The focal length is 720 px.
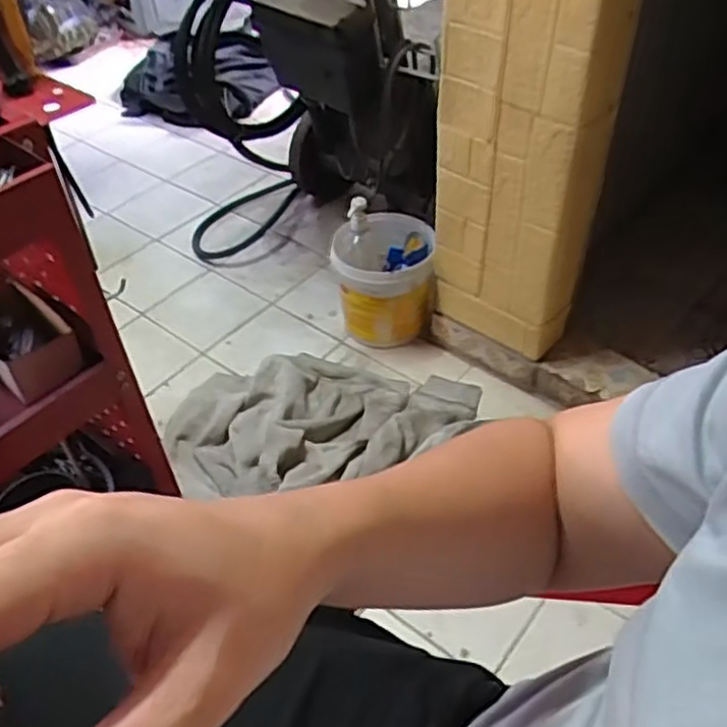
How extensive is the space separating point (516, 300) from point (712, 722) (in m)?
1.03

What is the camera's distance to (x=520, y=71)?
0.93 meters

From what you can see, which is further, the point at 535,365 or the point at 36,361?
the point at 535,365

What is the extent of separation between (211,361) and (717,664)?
1.22 metres

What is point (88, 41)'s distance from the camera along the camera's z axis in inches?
77.65

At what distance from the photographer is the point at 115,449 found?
1087 millimetres

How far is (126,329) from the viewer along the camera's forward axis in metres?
1.43

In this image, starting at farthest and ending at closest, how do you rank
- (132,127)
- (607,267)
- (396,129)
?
1. (132,127)
2. (607,267)
3. (396,129)

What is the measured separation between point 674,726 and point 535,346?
1046 mm

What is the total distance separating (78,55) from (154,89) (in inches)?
13.06

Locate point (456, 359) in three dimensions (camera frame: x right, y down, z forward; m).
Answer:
(0.175, -0.007, 1.348)

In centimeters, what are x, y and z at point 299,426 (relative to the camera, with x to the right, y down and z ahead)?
(-10.3, 10.2, 116.7)

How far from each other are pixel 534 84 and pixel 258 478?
0.66 metres

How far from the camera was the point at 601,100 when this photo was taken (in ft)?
3.11

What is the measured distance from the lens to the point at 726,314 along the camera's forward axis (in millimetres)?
1354

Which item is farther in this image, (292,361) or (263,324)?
(263,324)

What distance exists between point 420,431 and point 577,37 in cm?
62.1

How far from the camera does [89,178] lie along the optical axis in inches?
64.55

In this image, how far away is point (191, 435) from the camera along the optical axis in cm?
120.6

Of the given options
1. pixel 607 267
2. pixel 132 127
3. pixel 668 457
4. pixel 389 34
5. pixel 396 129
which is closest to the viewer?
pixel 668 457

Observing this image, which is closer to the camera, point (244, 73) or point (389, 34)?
point (389, 34)

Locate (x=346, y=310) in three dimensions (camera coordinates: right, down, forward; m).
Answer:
(-0.031, -0.098, 1.318)

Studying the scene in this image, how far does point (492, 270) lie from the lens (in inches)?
46.93
